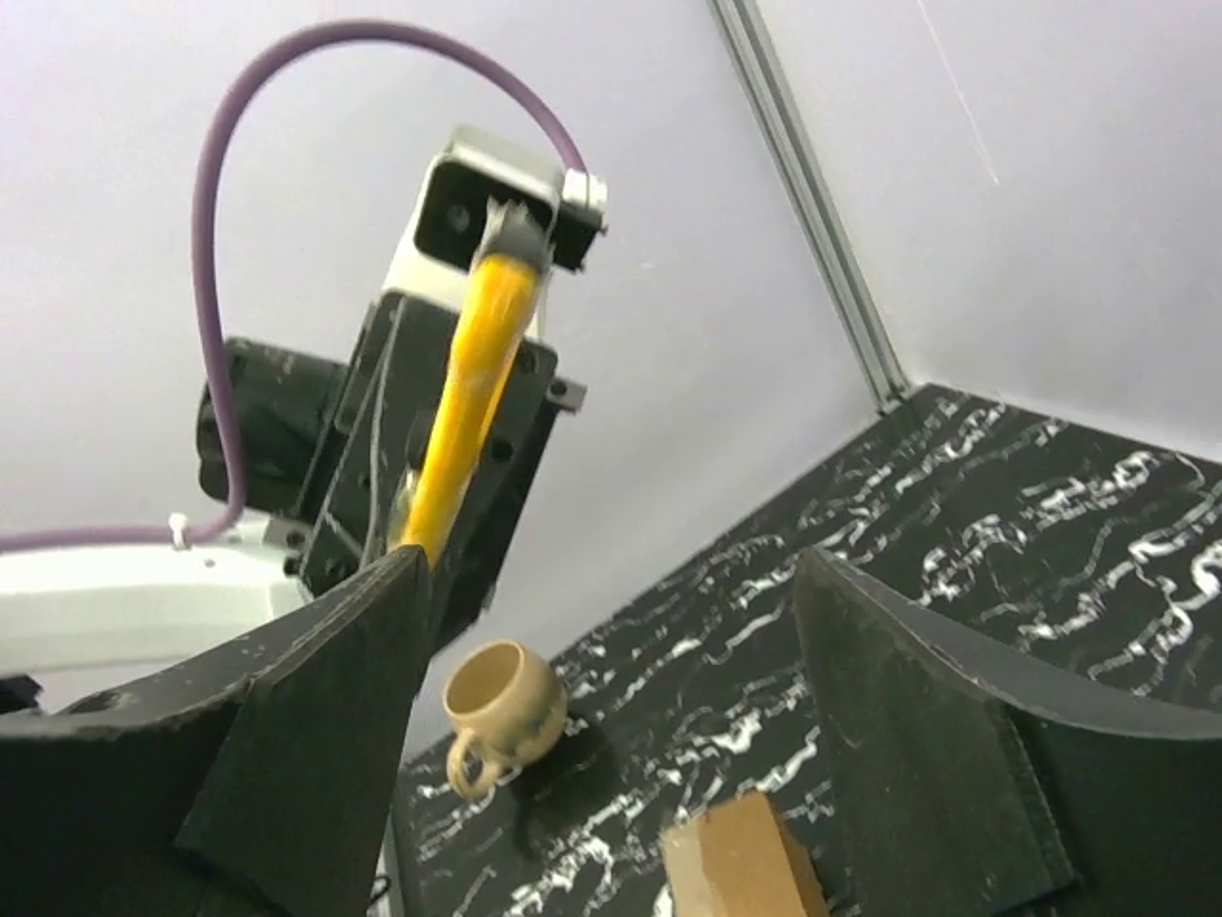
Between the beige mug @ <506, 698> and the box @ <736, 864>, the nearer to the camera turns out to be the box.
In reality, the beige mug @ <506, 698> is 10.1 centimetres wide.
